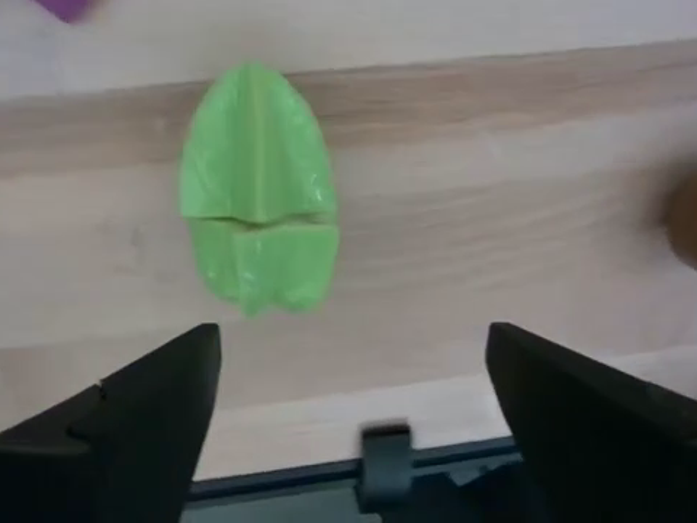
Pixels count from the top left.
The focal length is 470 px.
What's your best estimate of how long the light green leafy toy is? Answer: around 6.9 centimeters
